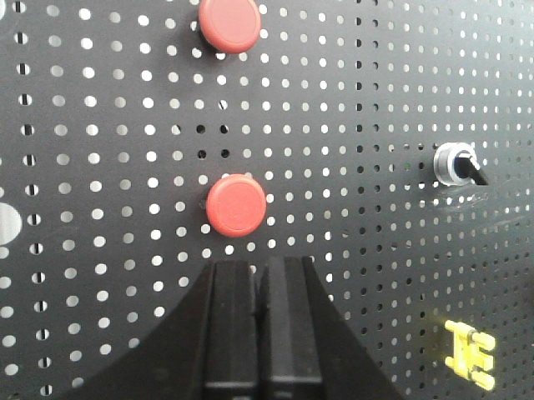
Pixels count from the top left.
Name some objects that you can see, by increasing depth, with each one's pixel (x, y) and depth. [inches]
- red round disc: [230, 26], 9.6 in
- red round disc: [236, 205], 10.0 in
- black pegboard: [389, 143], 13.0 in
- yellow plastic clip: [469, 362], 13.3 in
- white and black knob: [455, 163], 13.3 in

